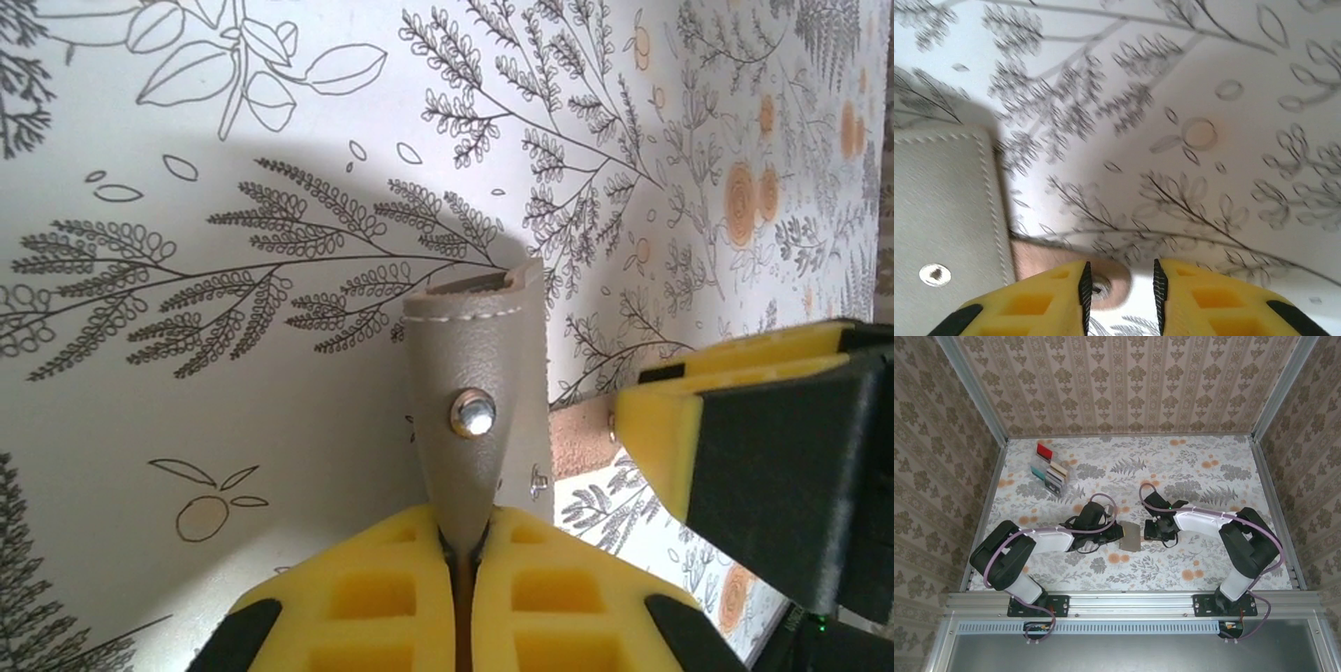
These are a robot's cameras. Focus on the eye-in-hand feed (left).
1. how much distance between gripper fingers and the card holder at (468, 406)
3.3 centimetres
